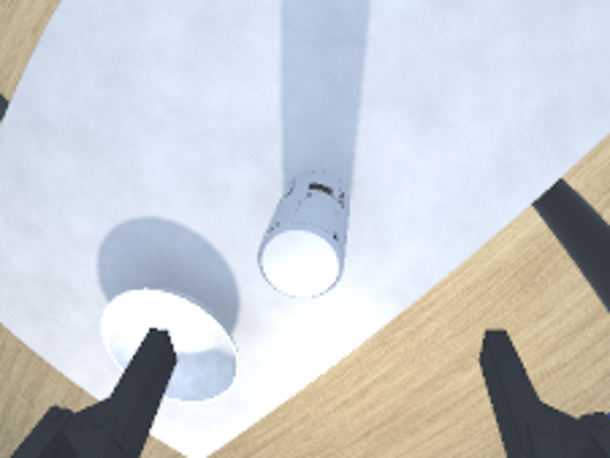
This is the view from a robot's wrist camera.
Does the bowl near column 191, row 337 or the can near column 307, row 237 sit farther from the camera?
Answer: The bowl
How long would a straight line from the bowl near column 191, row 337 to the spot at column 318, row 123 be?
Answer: Approximately 12.1 inches
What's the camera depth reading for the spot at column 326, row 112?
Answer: Approximately 16.1 inches
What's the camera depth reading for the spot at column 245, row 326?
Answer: Approximately 21.0 inches
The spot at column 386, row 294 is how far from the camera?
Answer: Approximately 19.2 inches
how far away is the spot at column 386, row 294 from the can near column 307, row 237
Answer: Approximately 7.5 inches
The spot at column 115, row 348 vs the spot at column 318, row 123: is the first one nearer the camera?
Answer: No
